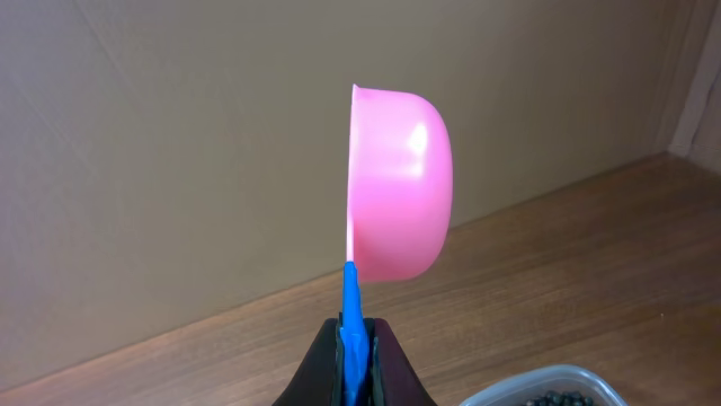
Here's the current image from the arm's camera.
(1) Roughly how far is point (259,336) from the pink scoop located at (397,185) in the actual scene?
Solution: About 52.4 cm
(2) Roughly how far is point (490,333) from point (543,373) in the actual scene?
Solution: About 12.2 cm
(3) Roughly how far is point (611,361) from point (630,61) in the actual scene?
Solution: About 42.4 cm
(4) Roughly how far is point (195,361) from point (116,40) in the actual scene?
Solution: About 45.1 cm
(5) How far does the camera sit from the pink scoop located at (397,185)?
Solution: About 11.2 cm
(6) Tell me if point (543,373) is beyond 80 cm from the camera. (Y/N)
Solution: N
